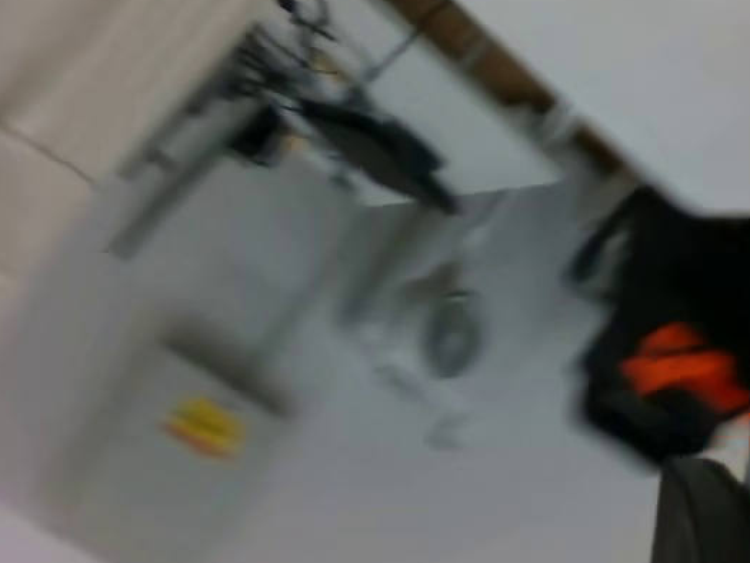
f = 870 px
Quick check: the yellow label at (197, 422) wider than 0.3 m? Answer: nope
What is the real-world size of the yellow label at (197, 422) at its longest? In metres, please. No need to be exact. Number only. Answer: 0.2
I'd like the distance from the camera to the yellow label at (197, 422). In metres, please. No need to be exact. Number only. Answer: 2.4
